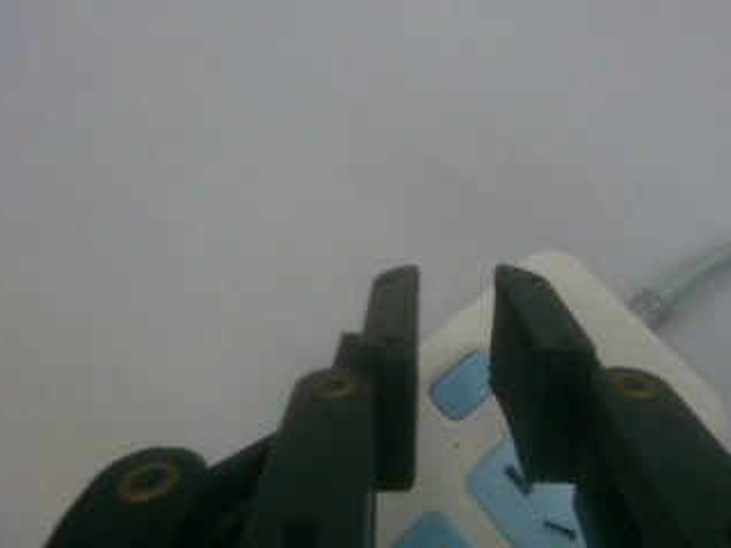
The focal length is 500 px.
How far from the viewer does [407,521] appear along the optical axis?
0.118m

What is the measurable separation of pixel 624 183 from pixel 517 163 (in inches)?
1.73

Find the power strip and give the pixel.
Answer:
(665, 373)

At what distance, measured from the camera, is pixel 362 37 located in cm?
21.8

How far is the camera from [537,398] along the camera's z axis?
2.88 inches

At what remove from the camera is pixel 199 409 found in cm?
15.9

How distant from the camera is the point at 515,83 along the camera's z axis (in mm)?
208

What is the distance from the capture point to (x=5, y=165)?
19.4 cm

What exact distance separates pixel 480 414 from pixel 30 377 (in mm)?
139

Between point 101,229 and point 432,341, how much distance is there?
4.97 inches

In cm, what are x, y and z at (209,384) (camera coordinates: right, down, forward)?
(-4.9, 3.5, 16.2)

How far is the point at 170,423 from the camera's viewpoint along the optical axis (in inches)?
6.22

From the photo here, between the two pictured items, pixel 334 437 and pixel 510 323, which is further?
pixel 510 323

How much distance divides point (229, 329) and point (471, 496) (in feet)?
0.307

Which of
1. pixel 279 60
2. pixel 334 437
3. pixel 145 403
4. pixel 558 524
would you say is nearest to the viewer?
pixel 334 437

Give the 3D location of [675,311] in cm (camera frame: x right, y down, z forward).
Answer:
(11.0, 1.3, 16.6)

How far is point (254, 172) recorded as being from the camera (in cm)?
19.2
